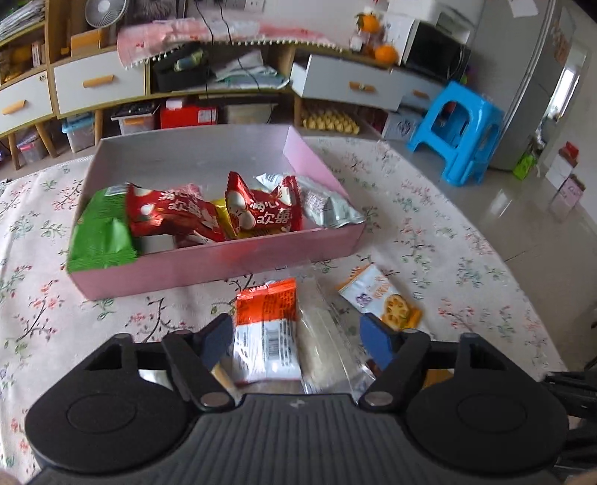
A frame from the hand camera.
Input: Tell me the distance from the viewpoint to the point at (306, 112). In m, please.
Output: 1.148 m
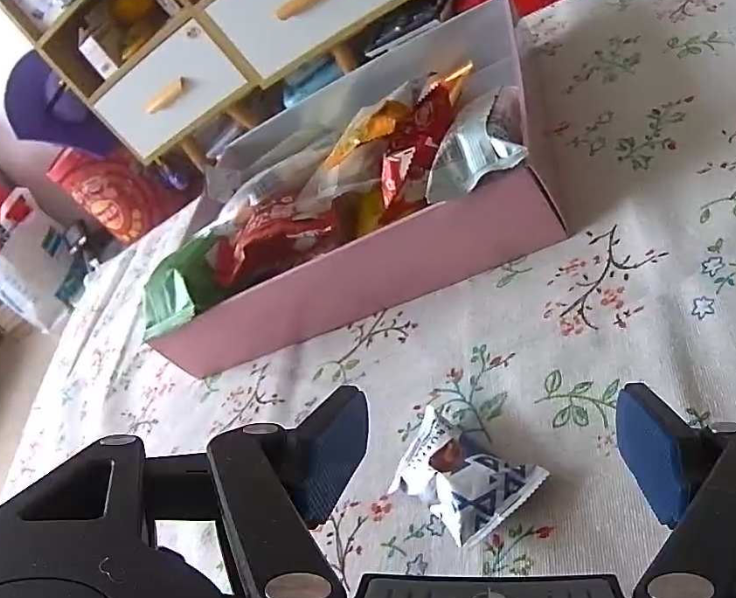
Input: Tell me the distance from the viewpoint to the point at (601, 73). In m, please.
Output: 0.328 m
